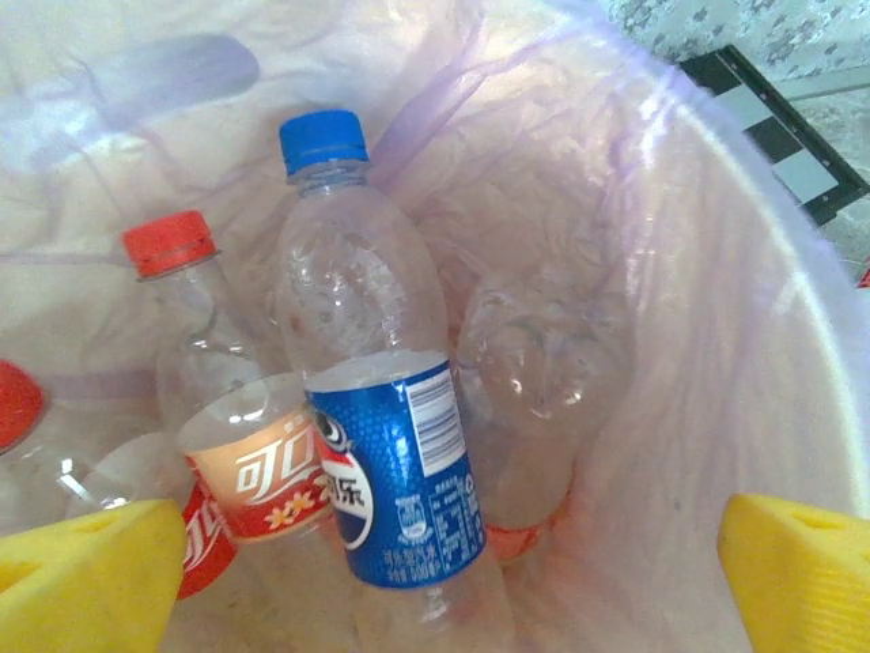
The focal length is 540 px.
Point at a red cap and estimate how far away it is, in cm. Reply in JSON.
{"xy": [167, 244], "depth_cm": 19.6}
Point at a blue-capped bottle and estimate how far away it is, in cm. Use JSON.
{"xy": [360, 313], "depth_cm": 19.4}
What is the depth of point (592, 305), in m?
0.168
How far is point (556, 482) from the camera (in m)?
0.227
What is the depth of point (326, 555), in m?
0.226
